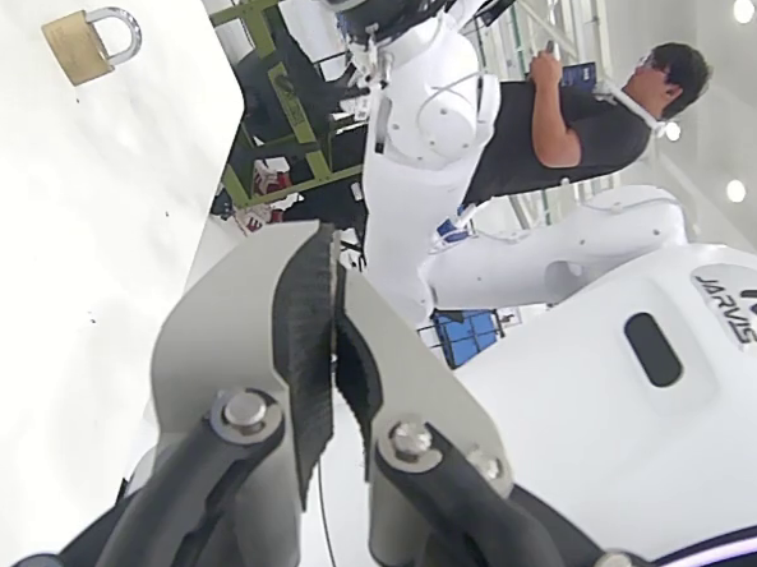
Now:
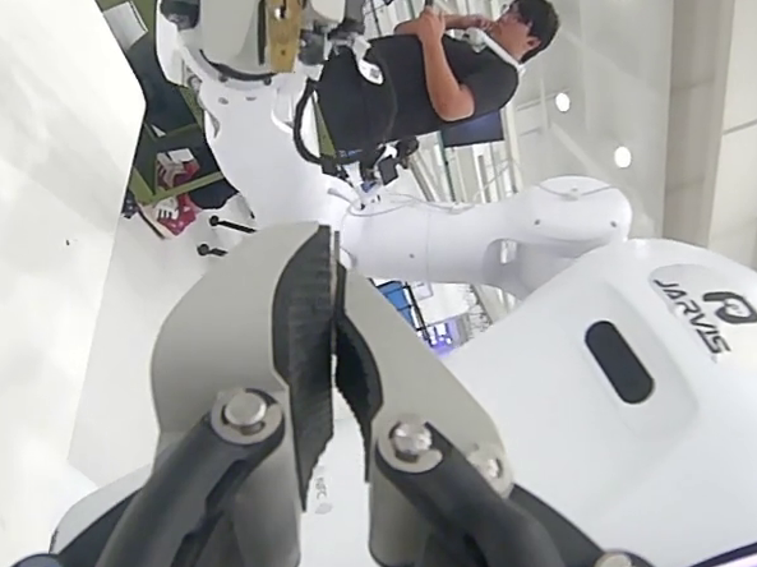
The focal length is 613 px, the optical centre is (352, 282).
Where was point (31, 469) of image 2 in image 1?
[118, 387]
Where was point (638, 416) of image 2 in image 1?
[664, 398]
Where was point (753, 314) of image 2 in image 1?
out of view
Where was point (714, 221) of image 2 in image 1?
out of view
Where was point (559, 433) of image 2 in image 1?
[587, 411]
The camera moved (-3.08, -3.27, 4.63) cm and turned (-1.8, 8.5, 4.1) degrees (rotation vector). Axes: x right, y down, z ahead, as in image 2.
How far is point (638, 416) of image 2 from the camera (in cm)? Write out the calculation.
Same point in image 1: (664, 398)
Lens distortion: small
With the camera's turn undone = (664, 398) rotated by (1.8, -8.5, -4.1) degrees = (562, 354)
Parallax in x = 562 − 638 = -76 px
Pixels from centre = 562 − 352 = 210 px
Depth = (focal length × move right − pixels from centre × move ahead) / parallax = (613 × (-3.08) − 210 × 4.63) / (-76) = (-1888.04 − 972.3) / (-76) = -2860.34 / (-76) = 37.6 cm
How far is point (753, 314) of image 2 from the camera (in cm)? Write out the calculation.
Same point in image 1: out of view, so can't triangulate
Depth ≈ 38.8 cm
